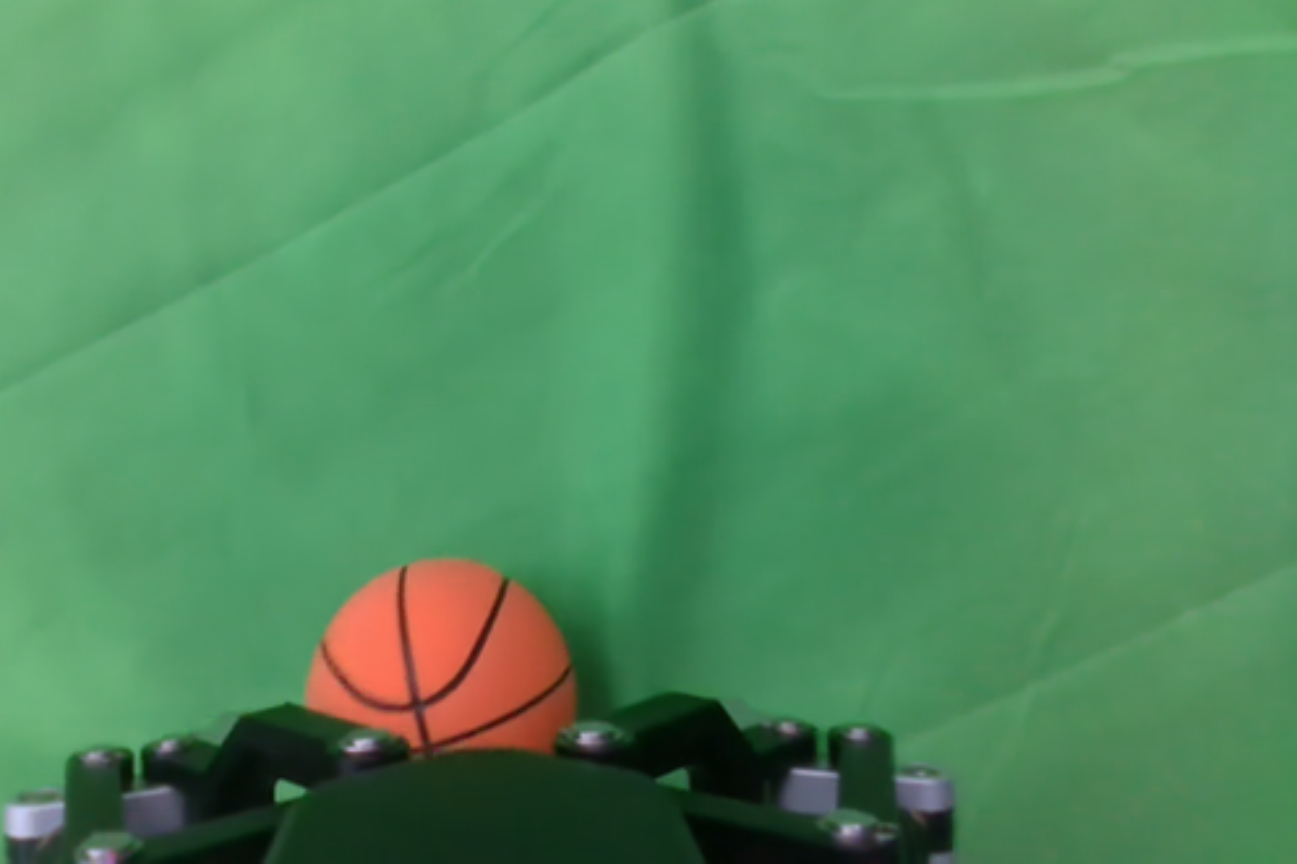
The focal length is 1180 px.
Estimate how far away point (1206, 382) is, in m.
0.270
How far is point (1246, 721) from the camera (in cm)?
27.1
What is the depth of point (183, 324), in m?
0.294
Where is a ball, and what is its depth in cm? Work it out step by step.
Location: (444, 669)
Opposite edges: (338, 613), (575, 710)
Size in pixels = sqrt((575 - 338)**2 + (710 - 613)**2) = 256 px
Actual size ~ 5.5 cm
Depth = focal length * actual size / size in pixels = 1180 * 5.5 / 256 = 25.4 cm
